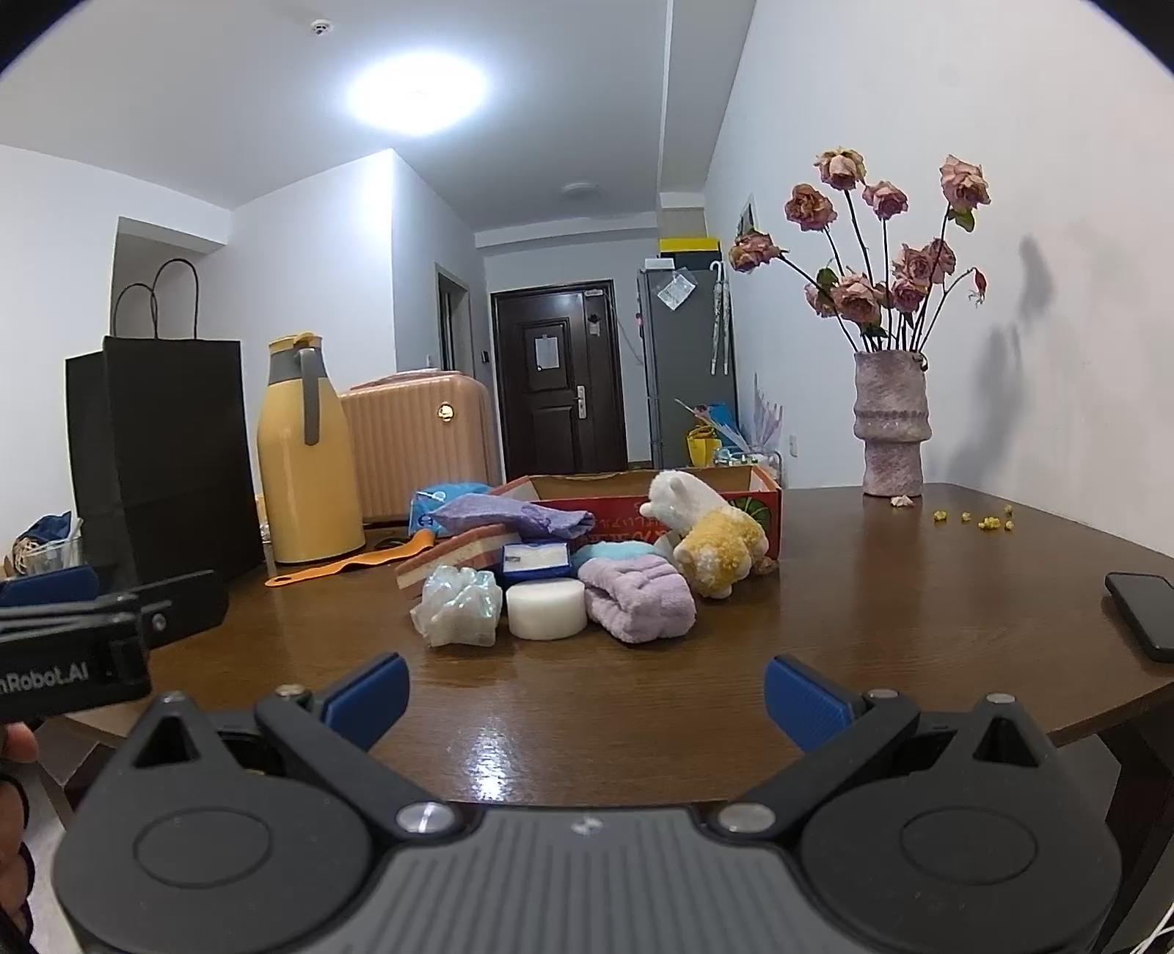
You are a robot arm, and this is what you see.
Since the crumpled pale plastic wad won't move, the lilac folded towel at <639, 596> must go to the left in the image to meet it.
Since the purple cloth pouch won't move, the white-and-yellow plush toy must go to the left in the image to meet it.
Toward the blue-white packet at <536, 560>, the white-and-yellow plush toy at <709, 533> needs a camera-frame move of 13.8 cm left, 2.1 cm down and 1.3 cm back.
